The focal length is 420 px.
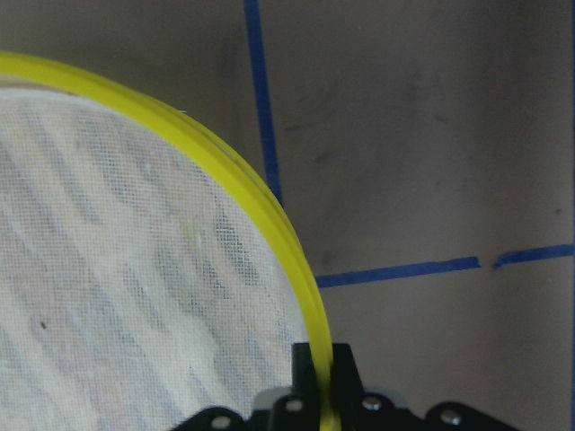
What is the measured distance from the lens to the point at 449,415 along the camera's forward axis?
4.11 inches

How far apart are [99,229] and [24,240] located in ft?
0.10

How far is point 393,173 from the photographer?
0.31 meters

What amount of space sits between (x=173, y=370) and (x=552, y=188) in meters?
0.31

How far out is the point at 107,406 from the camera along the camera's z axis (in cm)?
17.0

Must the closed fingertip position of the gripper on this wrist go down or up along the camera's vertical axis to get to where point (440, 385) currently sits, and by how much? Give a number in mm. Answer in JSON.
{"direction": "down", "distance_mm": 86}

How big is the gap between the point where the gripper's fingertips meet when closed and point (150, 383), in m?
0.07

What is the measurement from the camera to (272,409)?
11.1 cm

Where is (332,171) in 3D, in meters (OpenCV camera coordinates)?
(0.030, -0.031, 0.311)

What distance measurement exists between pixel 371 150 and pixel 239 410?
205 mm

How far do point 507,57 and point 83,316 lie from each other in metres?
0.32

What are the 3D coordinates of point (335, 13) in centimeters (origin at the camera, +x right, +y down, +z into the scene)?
(3.0, -14.0, 29.1)

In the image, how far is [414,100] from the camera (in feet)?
1.00

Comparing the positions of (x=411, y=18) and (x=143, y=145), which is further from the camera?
(x=411, y=18)

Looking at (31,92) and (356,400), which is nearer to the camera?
(356,400)

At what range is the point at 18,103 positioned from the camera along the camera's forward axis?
0.474 feet

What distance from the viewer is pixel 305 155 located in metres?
0.31

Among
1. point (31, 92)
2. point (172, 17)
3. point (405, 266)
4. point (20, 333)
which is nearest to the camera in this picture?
point (31, 92)

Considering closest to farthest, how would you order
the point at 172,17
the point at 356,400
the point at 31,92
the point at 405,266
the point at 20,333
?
the point at 356,400 → the point at 31,92 → the point at 20,333 → the point at 172,17 → the point at 405,266

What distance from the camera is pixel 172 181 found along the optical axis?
0.15 meters

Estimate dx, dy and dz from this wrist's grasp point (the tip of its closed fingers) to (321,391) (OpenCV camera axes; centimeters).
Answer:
(-0.1, -0.1, -2.3)

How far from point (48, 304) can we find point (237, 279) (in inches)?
3.01

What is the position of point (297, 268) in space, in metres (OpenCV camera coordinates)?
(0.002, 0.017, 0.129)

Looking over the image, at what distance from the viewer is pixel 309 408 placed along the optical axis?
0.368 ft

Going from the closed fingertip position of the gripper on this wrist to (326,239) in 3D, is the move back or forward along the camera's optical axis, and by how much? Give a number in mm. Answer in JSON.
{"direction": "forward", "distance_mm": 161}

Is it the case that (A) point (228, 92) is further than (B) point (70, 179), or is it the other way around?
(A) point (228, 92)

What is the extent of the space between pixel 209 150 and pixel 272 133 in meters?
0.19
